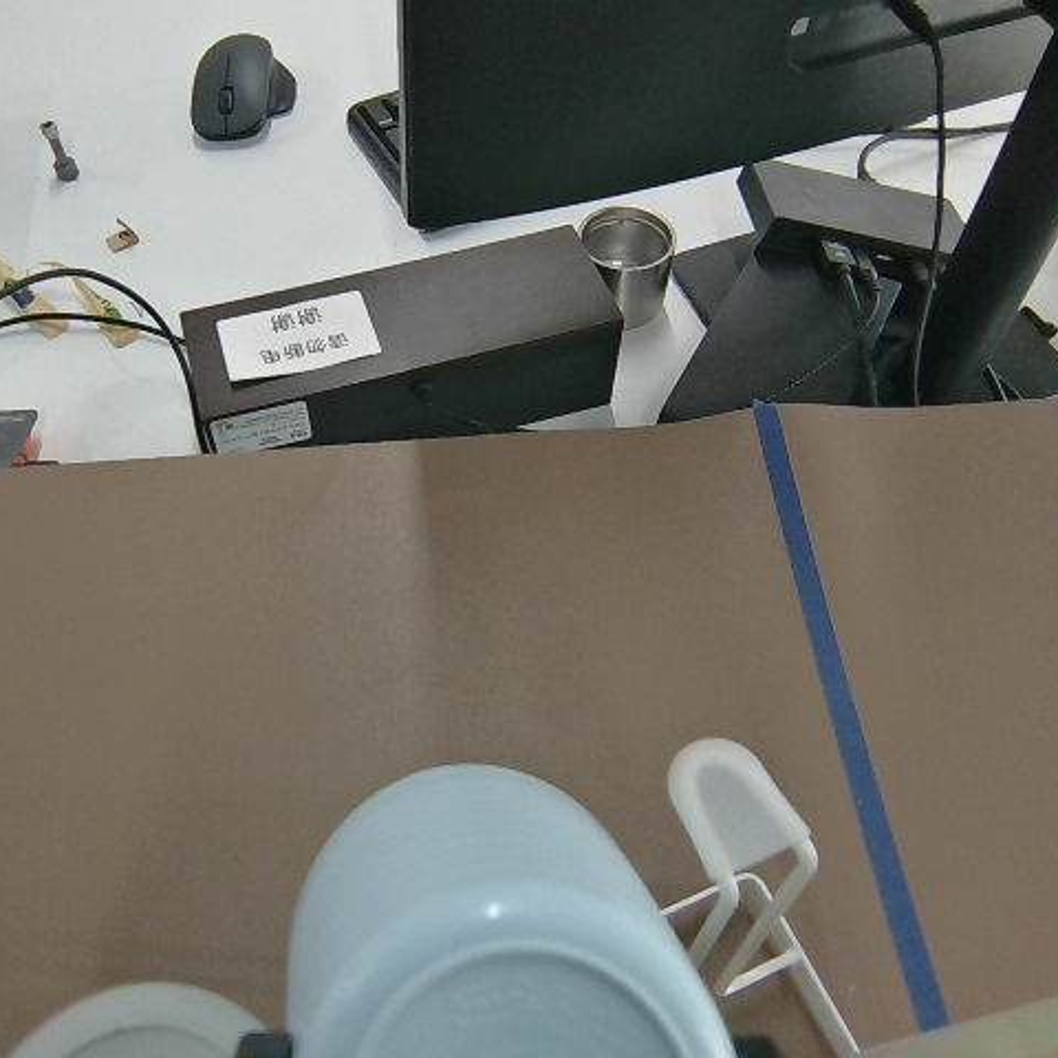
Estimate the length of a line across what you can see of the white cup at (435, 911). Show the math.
Actual size ≈ 7.4 cm
Endpoints: (296, 911), (657, 911)
Size in pixels = 657 - 296 = 361 px
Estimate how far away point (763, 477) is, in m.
0.43
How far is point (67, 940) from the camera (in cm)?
34.1
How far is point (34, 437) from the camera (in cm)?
58.2
